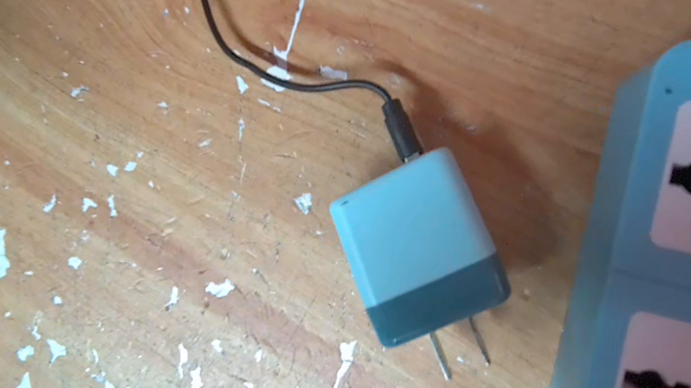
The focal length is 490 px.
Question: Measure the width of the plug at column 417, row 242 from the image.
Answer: Around 1.5 inches

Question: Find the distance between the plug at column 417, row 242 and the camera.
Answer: Around 5.4 inches

